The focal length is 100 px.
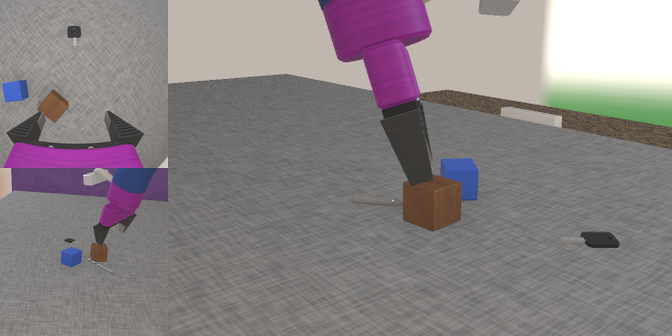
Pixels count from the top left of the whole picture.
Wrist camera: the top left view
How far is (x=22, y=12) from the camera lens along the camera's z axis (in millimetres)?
142

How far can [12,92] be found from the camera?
125 mm

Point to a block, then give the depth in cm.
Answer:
(15,90), 12.6 cm

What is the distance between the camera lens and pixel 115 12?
178 millimetres

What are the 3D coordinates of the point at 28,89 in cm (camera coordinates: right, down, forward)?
(-10.4, 0.9, 15.9)

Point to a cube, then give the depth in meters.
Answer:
(53, 106), 0.135 meters

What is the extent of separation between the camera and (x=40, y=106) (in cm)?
13.2

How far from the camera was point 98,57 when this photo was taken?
0.18m

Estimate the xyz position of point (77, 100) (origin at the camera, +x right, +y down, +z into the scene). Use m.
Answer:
(-0.013, 0.031, 0.177)

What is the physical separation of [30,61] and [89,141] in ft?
0.68

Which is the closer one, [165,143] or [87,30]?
[87,30]

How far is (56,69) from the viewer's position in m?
0.17

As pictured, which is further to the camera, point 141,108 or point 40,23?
point 141,108

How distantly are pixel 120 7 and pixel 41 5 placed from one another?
192mm

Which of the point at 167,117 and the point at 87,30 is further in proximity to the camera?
the point at 167,117

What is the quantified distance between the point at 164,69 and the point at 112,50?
0.615 feet

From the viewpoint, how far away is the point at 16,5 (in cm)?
13.5

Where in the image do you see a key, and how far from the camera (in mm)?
(74,33), 164 mm

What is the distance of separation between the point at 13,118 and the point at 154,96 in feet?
1.15

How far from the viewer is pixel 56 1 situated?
0.504 ft
